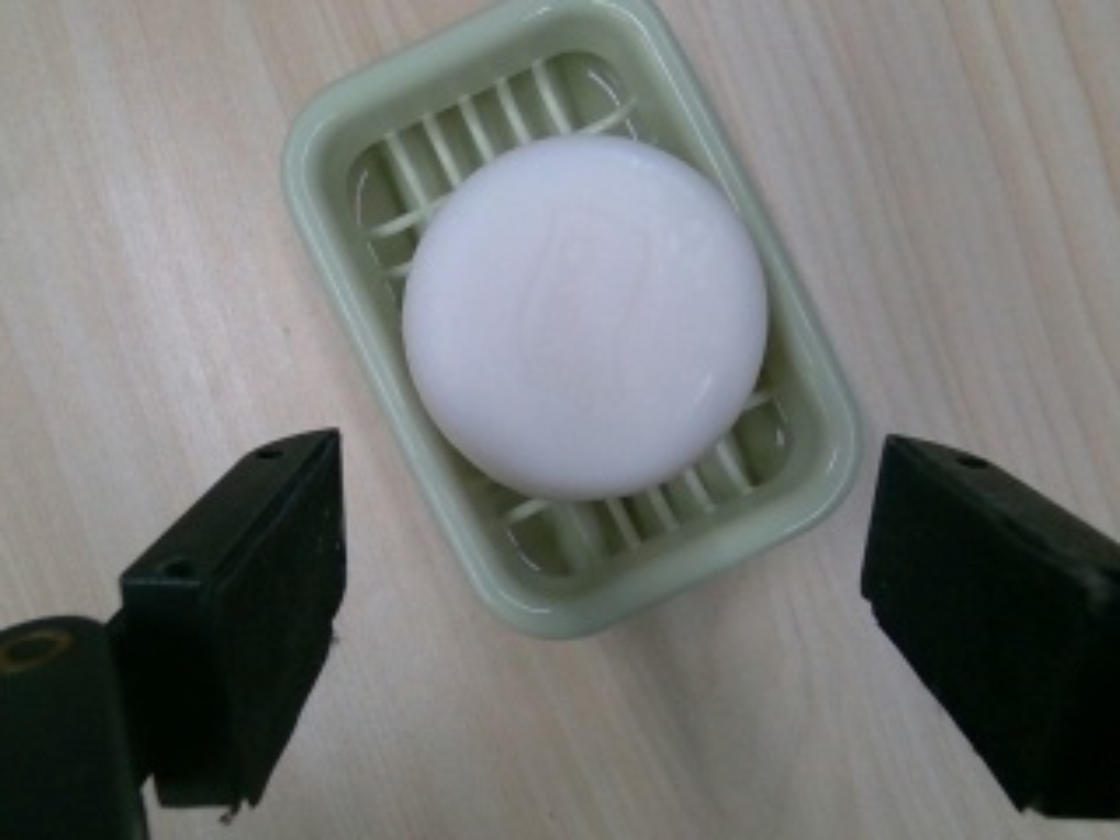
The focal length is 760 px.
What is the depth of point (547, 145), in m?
0.132
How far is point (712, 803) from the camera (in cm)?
18.2
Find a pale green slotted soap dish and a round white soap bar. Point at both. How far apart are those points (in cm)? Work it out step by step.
Pale green slotted soap dish: at (316, 159), depth ≈ 15.3 cm
Round white soap bar: at (586, 316), depth ≈ 13.0 cm
Offset across the image ≈ 6.3 cm
Depth offset = 15.3 − 13.0 = 2.3 cm
Distance = √(offset across the image² + depth offset²) = √(6.3² + 2.3²) = 6.7 cm
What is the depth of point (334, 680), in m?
0.184
